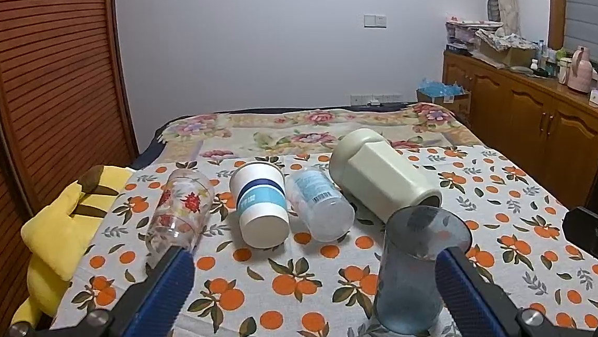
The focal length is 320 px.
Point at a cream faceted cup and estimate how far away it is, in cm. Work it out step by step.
Pixel: (384, 178)
Edge pixels: (363, 205), (403, 156)
Size in pixels = sqrt((403 - 363)^2 + (205 - 156)^2) = 63 px
Physical size: about 7.5 cm
Distance = focal length * physical size / size in pixels = 320 * 7.5 / 63 = 38.1 cm
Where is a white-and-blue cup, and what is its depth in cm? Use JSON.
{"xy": [259, 204], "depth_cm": 33.0}
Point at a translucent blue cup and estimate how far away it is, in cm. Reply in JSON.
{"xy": [411, 274], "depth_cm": 20.8}
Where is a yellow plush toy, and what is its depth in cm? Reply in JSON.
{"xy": [63, 227], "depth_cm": 44.1}
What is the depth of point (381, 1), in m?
2.088
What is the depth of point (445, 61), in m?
2.306
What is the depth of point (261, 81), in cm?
223.6
